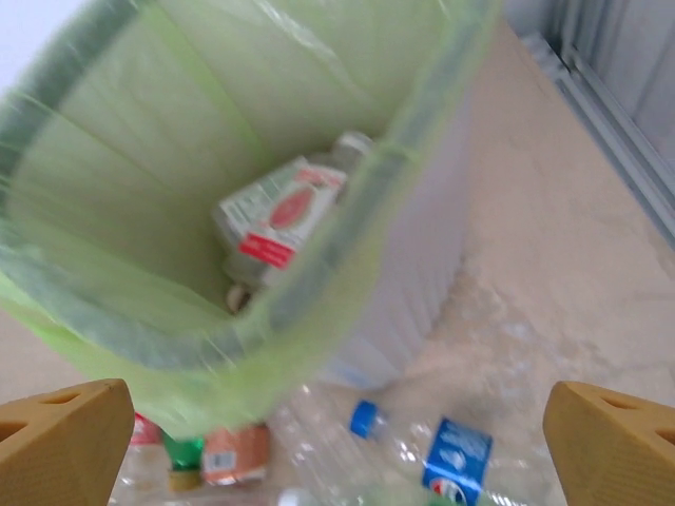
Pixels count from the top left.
How far left or right should I steer the arm to line up with the white red box located at x=280, y=216?

4.6 cm to the left

Tell me the along-axis distance from the gripper's tips to the white red box located at x=280, y=216.

22.9 cm

